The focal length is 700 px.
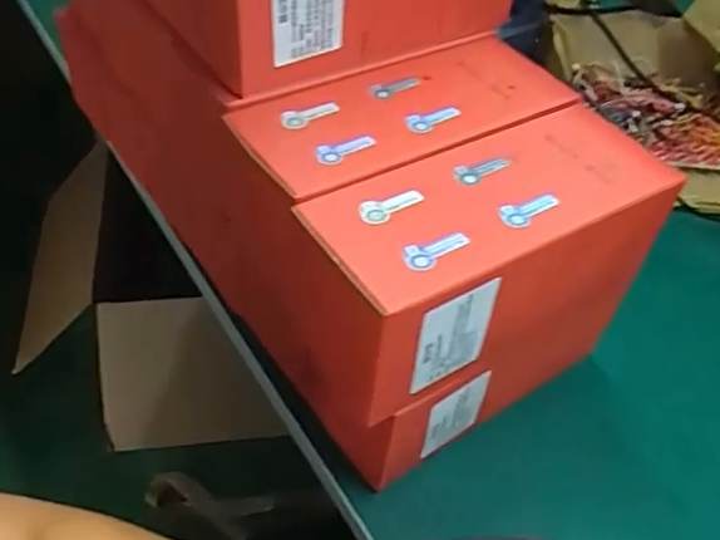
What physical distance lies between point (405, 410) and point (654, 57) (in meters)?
0.497

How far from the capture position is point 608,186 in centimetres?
32.9

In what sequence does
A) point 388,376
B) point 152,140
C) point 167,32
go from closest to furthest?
point 388,376
point 167,32
point 152,140

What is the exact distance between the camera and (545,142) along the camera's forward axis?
1.166 feet

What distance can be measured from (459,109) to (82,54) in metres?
0.358

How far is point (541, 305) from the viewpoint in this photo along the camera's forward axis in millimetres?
346

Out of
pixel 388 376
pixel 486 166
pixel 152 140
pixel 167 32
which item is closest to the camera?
pixel 388 376

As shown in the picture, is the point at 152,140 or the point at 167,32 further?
the point at 152,140

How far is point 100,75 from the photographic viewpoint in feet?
1.773

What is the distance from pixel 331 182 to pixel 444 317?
81 mm

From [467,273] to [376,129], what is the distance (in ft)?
0.324

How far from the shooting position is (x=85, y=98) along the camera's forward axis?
1.954 feet

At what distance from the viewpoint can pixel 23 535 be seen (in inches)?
11.03

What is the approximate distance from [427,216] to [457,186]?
0.029 m

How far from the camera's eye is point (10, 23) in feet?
4.376

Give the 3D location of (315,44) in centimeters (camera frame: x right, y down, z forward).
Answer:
(-2.3, -11.6, 35.9)

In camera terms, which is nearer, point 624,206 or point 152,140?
point 624,206

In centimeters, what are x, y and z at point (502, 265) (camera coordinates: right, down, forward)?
(6.0, -0.2, 29.4)

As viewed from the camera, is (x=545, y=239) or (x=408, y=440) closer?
(x=545, y=239)

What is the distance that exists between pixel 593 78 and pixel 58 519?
573mm

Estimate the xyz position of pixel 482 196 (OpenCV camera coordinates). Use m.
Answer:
(0.056, -0.034, 0.322)

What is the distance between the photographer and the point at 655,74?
67.2 cm

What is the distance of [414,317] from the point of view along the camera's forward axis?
28.0 centimetres
